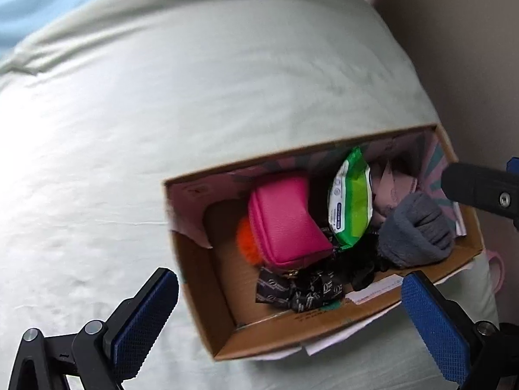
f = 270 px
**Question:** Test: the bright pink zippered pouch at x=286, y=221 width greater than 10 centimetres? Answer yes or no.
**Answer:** No.

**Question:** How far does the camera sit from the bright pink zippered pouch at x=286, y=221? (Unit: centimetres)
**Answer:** Approximately 23.8 centimetres.

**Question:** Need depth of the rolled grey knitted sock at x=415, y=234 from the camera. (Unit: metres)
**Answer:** Approximately 0.241 metres.

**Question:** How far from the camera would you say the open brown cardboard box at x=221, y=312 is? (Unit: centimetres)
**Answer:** Approximately 26.1 centimetres.

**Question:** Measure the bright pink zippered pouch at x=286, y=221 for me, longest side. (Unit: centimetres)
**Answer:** Approximately 8.7 centimetres.

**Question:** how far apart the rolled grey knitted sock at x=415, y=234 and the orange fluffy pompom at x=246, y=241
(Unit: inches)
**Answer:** Approximately 6.7 inches.

